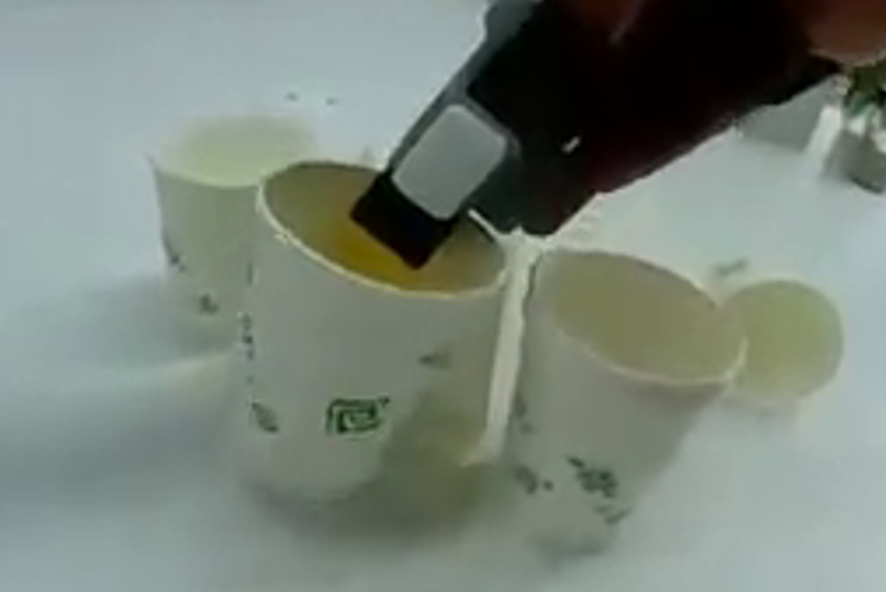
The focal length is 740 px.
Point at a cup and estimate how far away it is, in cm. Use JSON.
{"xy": [607, 383], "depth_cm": 21.9}
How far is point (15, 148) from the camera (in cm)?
42.4
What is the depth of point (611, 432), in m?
0.228
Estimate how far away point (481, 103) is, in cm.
18.1
